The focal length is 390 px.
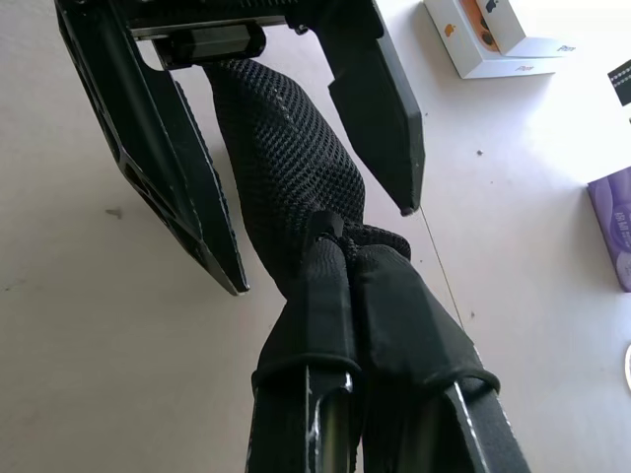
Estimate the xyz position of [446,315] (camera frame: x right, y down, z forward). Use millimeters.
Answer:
(22, 13, 64)

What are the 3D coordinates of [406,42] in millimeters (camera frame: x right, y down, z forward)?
(87, -171, 346)

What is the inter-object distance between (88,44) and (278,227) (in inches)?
2.75

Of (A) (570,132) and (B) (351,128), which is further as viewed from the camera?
(A) (570,132)

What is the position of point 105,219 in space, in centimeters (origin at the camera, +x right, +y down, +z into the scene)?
(-10.3, -0.8, 19.9)

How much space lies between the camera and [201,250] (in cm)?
10.3

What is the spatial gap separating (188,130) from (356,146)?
0.202 feet

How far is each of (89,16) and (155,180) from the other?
0.04 meters

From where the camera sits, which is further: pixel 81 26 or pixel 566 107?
pixel 566 107

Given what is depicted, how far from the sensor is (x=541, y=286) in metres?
0.32

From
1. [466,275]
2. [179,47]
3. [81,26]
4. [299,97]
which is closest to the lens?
[81,26]

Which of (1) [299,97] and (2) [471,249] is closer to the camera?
(1) [299,97]

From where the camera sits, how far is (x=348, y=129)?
138 mm

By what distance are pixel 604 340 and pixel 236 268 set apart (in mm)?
358

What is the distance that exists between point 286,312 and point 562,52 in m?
0.45

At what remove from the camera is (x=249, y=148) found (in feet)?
0.46

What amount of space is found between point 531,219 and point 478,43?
16.1 cm

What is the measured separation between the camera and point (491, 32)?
0.35 meters

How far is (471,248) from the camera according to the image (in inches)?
11.76

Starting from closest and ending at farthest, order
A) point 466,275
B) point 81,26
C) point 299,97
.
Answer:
point 81,26
point 299,97
point 466,275

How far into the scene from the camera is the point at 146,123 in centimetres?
9.1

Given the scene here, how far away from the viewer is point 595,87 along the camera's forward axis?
460mm

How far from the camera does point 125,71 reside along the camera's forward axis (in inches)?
3.57
